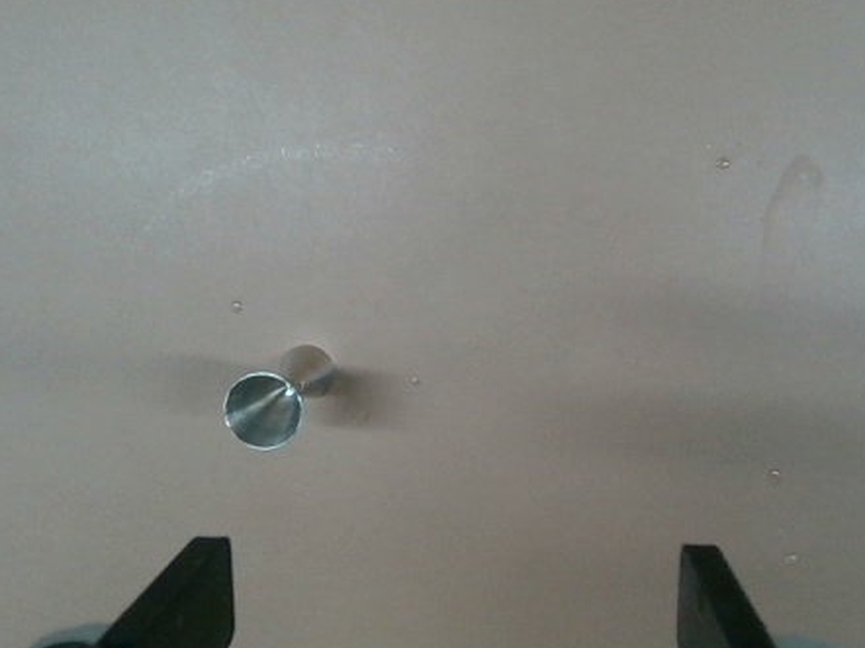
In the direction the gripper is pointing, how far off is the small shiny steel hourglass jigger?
Approximately 30.3 cm.

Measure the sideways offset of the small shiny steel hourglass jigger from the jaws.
Approximately 13.7 cm left.

